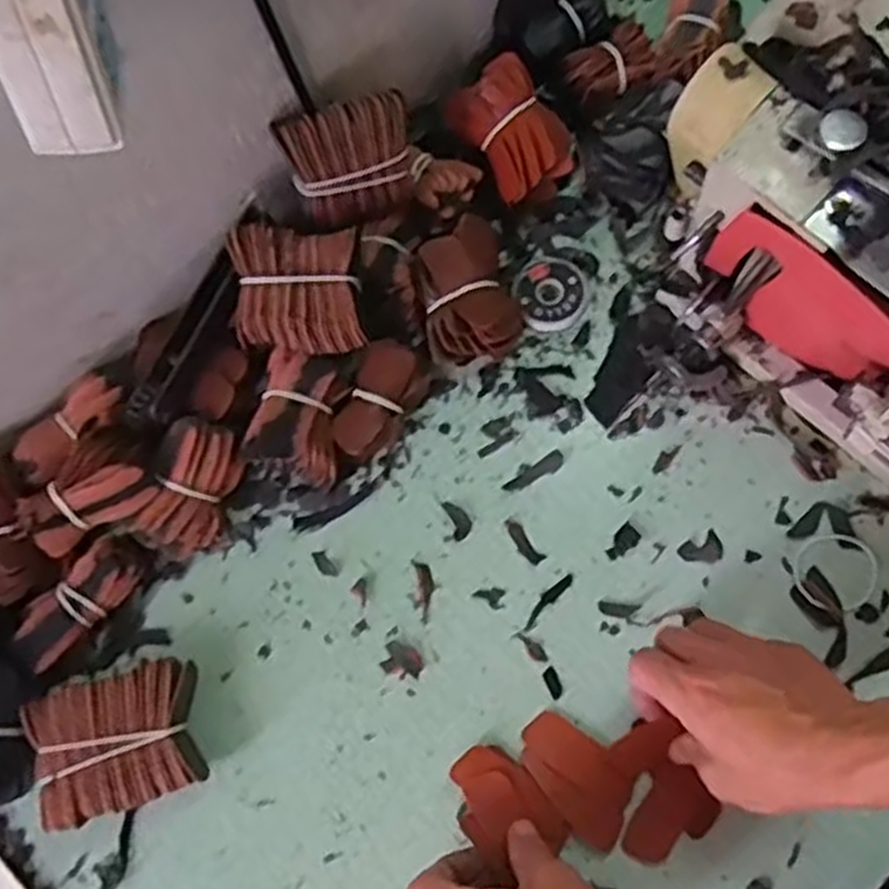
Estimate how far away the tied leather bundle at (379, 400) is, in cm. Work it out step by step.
Opposite edges: (408, 346), (342, 453)
Physical size ~ 8.1 cm
Size in the image = sqrt((408 - 342)**2 + (453 - 346)**2) = 126 px
Focal length ~ 890 px
Distance from the camera = focal length * physical size / size in the image = 890 * 8.1 / 126 = 57.2 cm
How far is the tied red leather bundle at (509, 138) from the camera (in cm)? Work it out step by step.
Opposite edges: (472, 83), (553, 196)
Physical size ~ 9.4 cm
Size in the image = sqrt((553 - 472)**2 + (196 - 83)**2) = 139 px
Distance from the camera = focal length * physical size / size in the image = 890 * 9.4 / 139 = 60.2 cm
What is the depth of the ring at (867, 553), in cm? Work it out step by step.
Opposite edges: (790, 568), (879, 568)
Physical size ~ 5.6 cm
Size in the image = 879 - 790 = 89 px
Distance from the camera = focal length * physical size / size in the image = 890 * 5.6 / 89 = 56.0 cm
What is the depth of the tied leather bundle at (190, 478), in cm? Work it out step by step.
Opposite edges: (209, 422), (174, 558)
Physical size ~ 8.7 cm
Size in the image = sqrt((209 - 174)**2 + (558 - 422)**2) = 140 px
Distance from the camera = focal length * physical size / size in the image = 890 * 8.7 / 140 = 55.3 cm
